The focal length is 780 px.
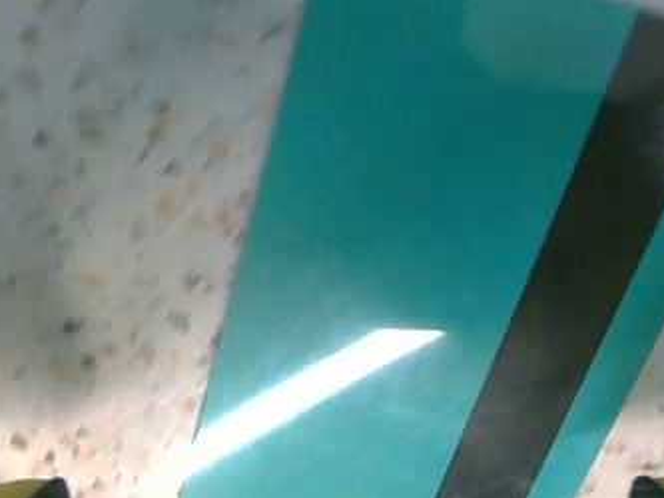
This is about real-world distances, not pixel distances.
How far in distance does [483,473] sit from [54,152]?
71 mm

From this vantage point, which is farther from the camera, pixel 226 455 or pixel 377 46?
pixel 226 455

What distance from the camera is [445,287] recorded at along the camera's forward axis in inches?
3.85

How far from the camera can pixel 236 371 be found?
0.341ft

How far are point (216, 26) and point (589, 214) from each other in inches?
1.92

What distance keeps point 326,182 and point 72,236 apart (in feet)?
0.10

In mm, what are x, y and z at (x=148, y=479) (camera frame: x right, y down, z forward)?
(-26, 33, 112)

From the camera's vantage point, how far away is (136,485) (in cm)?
11.3

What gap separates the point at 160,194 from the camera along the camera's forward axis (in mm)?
94

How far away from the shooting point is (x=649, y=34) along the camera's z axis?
0.277 ft

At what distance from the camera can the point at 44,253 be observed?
97 millimetres

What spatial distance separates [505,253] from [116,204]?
0.05 meters

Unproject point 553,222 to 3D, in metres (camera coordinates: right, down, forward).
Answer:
(0.027, -0.003, 0.094)

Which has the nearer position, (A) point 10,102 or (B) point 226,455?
(A) point 10,102

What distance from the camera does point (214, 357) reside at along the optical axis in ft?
0.34

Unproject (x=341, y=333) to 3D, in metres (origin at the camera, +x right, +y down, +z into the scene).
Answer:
(0.001, 0.011, 0.101)

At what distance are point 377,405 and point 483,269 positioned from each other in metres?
0.02

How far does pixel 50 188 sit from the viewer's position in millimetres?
94

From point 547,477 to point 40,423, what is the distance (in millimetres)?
71

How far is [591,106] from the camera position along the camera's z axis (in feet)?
0.29
